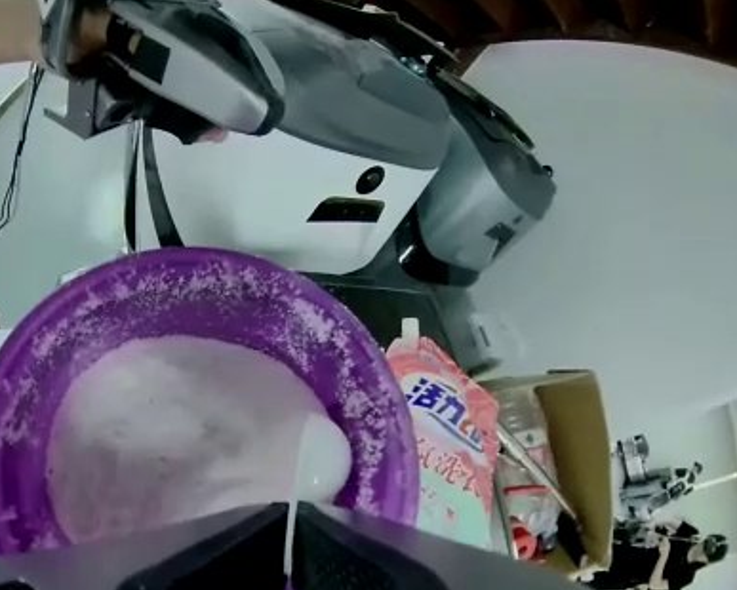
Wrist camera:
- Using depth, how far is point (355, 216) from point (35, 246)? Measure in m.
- 1.389 meters
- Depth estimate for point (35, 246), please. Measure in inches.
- 29.1 inches
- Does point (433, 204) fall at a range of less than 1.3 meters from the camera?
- Yes
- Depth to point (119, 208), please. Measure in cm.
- 107.2 centimeters
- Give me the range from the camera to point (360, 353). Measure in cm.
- 13.9 centimeters
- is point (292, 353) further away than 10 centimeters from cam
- Yes
